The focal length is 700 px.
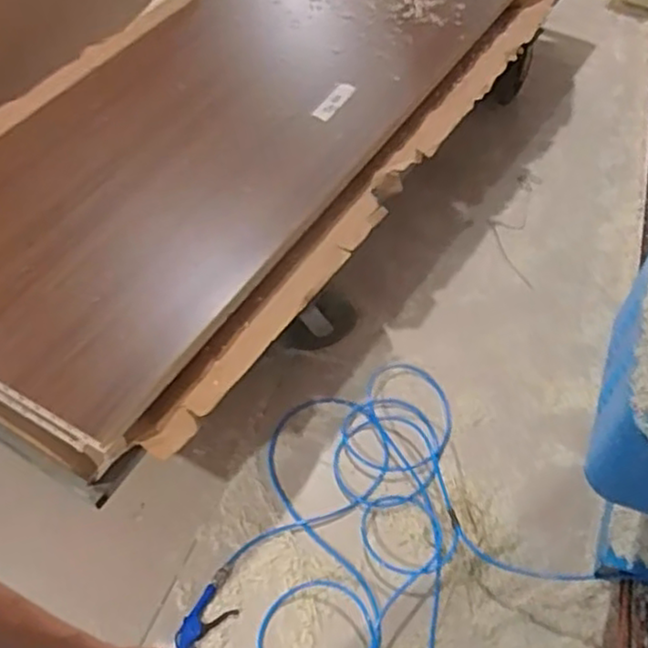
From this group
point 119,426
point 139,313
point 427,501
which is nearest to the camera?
point 119,426

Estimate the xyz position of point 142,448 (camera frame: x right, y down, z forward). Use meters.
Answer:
(-0.337, 0.233, 1.296)

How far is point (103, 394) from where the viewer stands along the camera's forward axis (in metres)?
1.292

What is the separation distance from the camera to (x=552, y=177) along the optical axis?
2247mm

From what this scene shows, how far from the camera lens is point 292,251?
1.540 m

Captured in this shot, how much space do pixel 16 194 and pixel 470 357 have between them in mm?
1151

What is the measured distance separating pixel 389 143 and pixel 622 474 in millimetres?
1108

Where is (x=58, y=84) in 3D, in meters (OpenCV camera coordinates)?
(-0.718, -0.645, 1.961)

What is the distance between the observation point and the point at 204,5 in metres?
2.065

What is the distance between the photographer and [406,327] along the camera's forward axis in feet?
6.116

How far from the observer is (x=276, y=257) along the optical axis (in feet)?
4.985

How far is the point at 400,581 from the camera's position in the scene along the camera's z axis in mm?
1437

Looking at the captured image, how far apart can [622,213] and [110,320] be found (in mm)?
1517

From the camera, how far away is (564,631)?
4.556ft

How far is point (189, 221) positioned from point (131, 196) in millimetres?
156

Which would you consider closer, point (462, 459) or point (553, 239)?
point (462, 459)

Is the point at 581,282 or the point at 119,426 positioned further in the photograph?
the point at 581,282

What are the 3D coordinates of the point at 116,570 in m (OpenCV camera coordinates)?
(-0.447, 0.531, 1.480)

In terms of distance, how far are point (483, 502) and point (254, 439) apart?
0.553m

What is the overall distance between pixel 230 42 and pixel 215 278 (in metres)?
0.859

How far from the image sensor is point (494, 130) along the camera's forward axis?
2.367m

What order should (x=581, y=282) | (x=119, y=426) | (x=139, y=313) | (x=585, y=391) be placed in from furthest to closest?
(x=581, y=282), (x=585, y=391), (x=139, y=313), (x=119, y=426)
